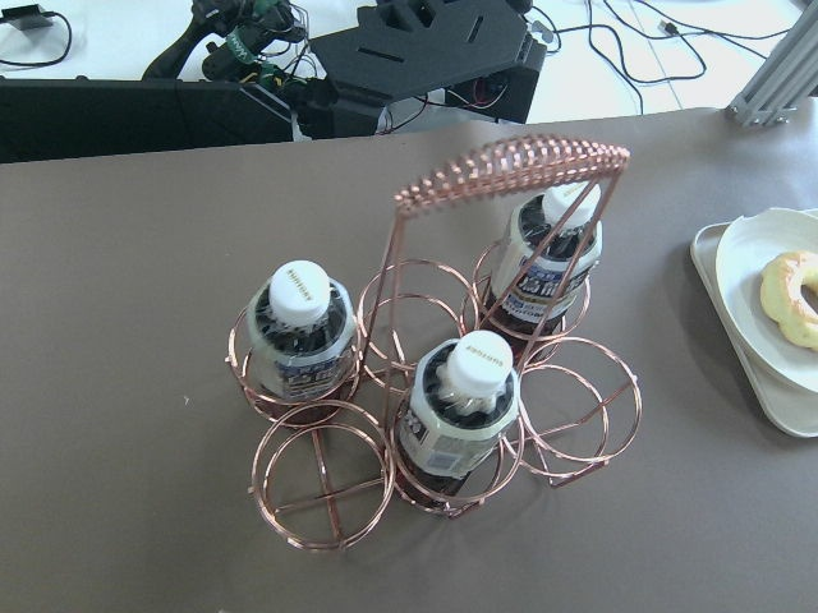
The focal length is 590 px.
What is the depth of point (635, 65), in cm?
86.7
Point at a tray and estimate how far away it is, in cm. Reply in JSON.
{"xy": [790, 408], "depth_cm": 53.3}
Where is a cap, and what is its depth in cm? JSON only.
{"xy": [299, 284], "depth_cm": 30.1}
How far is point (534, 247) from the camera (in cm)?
36.4
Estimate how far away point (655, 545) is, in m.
0.473
